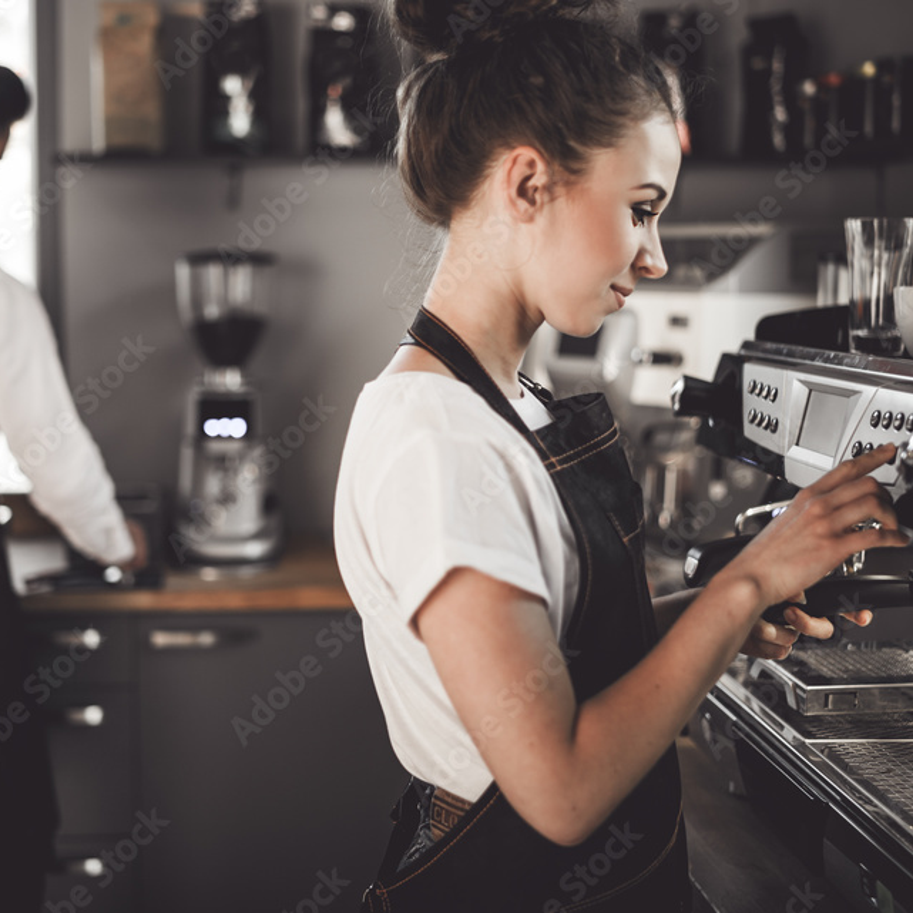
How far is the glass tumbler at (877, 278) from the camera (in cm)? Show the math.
Endpoints: (876, 217), (876, 355)
Real size ≈ 13.7 cm
Apparent size = 355 - 217 = 138 px
Focal length ≈ 1160 px
Distance = focal length * real size / apparent size = 1160 * 13.7 / 138 = 115.2 cm
